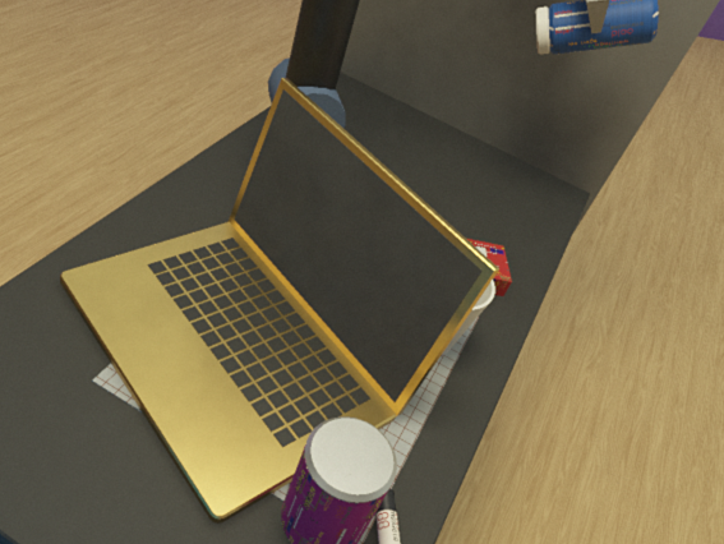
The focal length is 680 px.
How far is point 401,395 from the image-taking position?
684 millimetres

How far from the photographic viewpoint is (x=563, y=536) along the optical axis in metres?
1.40

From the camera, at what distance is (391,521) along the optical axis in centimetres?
60.0

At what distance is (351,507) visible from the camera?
0.51m

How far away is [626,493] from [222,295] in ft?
3.82

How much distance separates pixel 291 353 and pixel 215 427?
120 mm

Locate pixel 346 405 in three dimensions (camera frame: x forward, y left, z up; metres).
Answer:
(0.682, 0.015, -0.133)

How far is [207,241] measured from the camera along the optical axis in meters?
0.80

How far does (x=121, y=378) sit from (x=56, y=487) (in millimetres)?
116

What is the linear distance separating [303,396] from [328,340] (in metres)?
0.08

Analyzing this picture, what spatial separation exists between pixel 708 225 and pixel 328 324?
2140mm

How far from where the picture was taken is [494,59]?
1.08 metres

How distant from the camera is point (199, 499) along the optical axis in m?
0.58

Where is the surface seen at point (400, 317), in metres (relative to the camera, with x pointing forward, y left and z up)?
(0.668, -0.037, -0.044)

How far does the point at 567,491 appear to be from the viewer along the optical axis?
1.49 metres

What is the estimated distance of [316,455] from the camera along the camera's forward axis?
0.52m

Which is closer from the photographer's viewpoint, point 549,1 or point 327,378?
point 327,378

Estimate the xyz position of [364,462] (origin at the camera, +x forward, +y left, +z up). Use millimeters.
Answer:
(528, -2, -147)

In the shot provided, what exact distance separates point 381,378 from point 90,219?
123.6 centimetres
